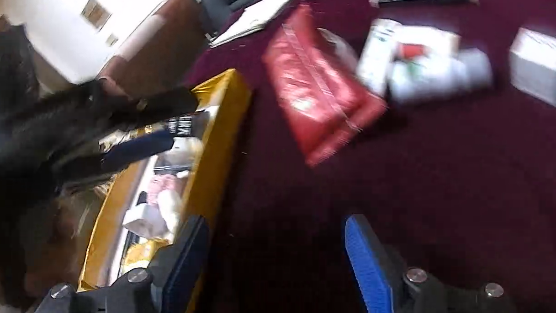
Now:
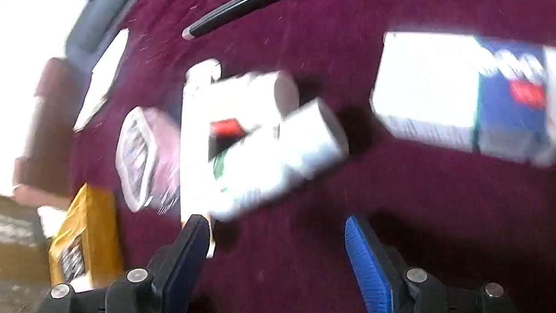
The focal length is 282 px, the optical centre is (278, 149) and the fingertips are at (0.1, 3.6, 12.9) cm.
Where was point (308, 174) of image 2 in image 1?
[469, 88]
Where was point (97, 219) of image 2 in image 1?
[235, 97]
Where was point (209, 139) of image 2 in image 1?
[397, 51]
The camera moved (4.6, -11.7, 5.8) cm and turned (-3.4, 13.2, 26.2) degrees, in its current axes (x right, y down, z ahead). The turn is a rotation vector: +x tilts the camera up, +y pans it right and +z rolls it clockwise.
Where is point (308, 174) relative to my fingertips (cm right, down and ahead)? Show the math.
Match in image 1: (469, 88)
Lens distortion: too large to triangulate
Depth by eye ~ 12.3 cm
Right of the camera = (x - centre x) * depth / focal length = (308 - 278) * 12.3 / 282 = 1.3 cm
Down from the camera = (y - centre y) * depth / focal length = (174 - 149) * 12.3 / 282 = 1.1 cm
From the fingertips = (right, down, depth) - fingertips = (1.3, 1.1, 12.3) - (0.1, 3.6, 12.9) = (1.2, -2.5, -0.6) cm
Between the fingers? no
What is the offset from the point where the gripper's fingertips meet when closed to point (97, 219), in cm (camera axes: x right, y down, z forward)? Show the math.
Match in image 1: (235, 97)
Lens distortion: too large to triangulate
Depth by eye ~ 26.9 cm
Right of the camera ~ -20.8 cm
Down from the camera ~ 8.2 cm
From the fingertips = (right, down, depth) - fingertips = (-20.8, 8.2, 26.9) - (0.1, 3.6, 12.9) = (-20.9, 4.6, 14.0) cm
Between the fingers? no
